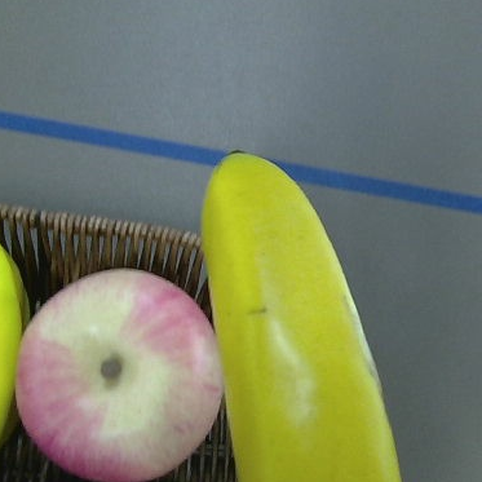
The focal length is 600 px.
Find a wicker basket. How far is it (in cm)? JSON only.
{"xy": [56, 248], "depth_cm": 27.5}
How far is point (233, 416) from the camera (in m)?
0.153
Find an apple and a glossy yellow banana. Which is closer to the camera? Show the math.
Apple: at (122, 377), depth ≈ 21.8 cm
Glossy yellow banana: at (319, 481), depth ≈ 13.3 cm
Compare the depths: 13.3 < 21.8
Closer to the camera: glossy yellow banana
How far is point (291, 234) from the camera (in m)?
0.165
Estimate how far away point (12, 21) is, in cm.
34.8
